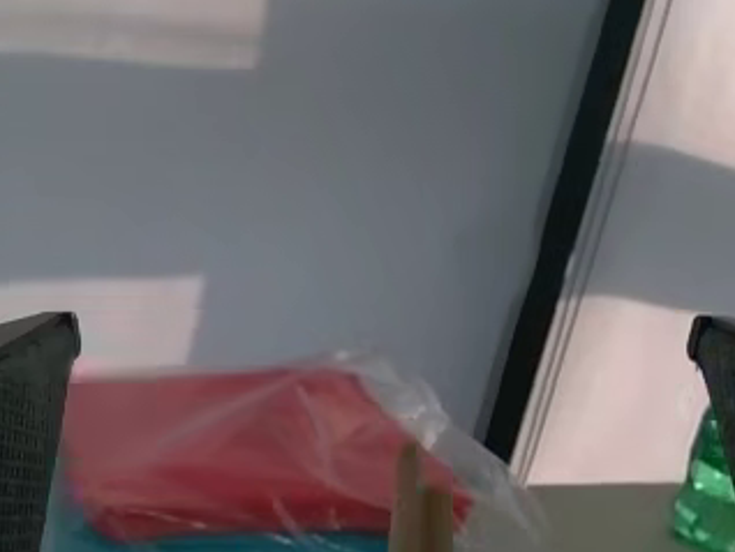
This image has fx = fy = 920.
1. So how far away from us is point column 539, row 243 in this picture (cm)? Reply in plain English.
Point column 539, row 243 sits about 100.9 centimetres away.
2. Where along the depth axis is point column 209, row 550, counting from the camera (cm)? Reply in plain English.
43.7 centimetres, roughly.
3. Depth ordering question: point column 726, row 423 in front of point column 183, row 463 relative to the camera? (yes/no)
yes
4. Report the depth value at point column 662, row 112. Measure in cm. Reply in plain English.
Its depth is about 96.3 centimetres.
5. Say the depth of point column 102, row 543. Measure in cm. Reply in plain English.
Maybe 42.2 centimetres.
